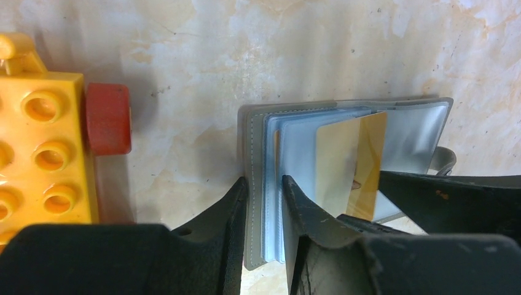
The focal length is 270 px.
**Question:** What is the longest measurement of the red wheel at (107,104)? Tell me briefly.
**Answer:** Around 26mm long.

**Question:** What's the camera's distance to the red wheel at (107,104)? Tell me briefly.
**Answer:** Estimated at 90mm.

